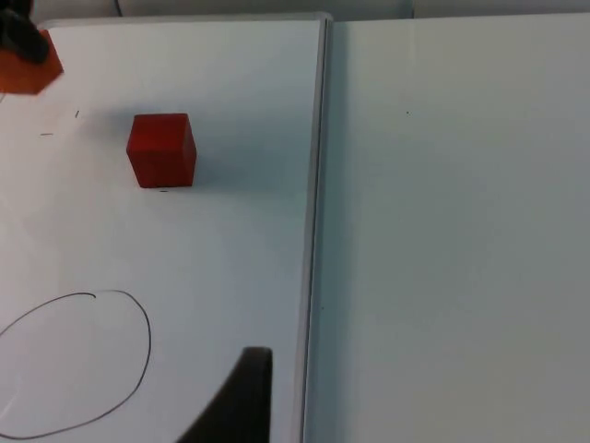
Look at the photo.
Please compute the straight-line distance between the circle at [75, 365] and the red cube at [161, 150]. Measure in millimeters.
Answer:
about 195 millimeters
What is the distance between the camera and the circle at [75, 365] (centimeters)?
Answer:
about 42.7 centimeters
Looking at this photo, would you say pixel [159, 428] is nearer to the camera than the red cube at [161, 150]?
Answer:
yes
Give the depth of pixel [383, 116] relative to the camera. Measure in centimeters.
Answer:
about 59.9 centimeters
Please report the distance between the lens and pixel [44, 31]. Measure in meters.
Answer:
about 0.529 meters
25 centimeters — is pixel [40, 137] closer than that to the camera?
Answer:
no
